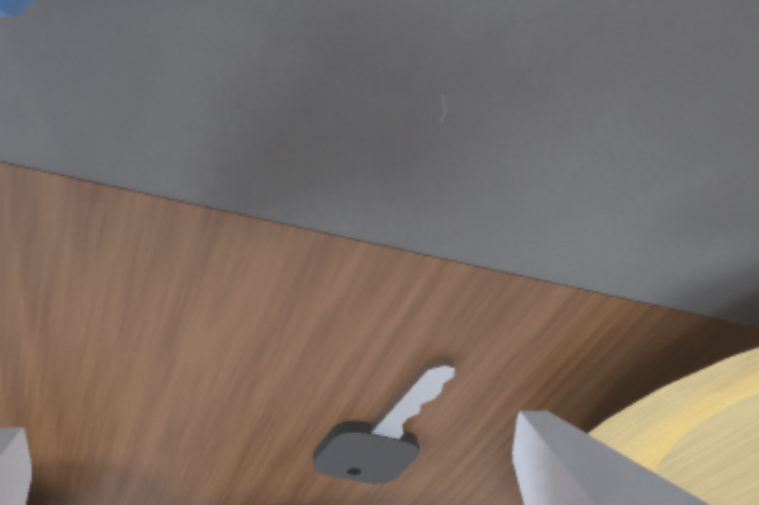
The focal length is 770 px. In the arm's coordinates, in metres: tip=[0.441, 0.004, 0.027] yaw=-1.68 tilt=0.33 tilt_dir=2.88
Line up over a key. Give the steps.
Key: pixel (383, 437)
Going straight down, the gripper lands at: (281, 270)
Error right in the picture ≈ 0.026 m
Error up in the picture ≈ -0.061 m
Picture right, in the arm's axes = (cos(yaw), sin(yaw)) = (cos(-1.68), sin(-1.68)) = (-0.109, -0.994)
Picture up, in the arm's axes = (-sin(yaw), cos(yaw)) = (0.994, -0.109)
Move = error right · picture right + error up · picture up = 0.026 · (-0.109, -0.994) + (-0.061) · (0.994, -0.109) = (-0.063, -0.019) m
Goal = tip + move = (0.441, 0.004) + (-0.063, -0.019) = (0.378, -0.015) m
Length of the move = √((-0.063)² + (-0.019)²) = 0.066 m
Already lined up (within 0.02 m)? 0.066 ≥ 0.02, so no
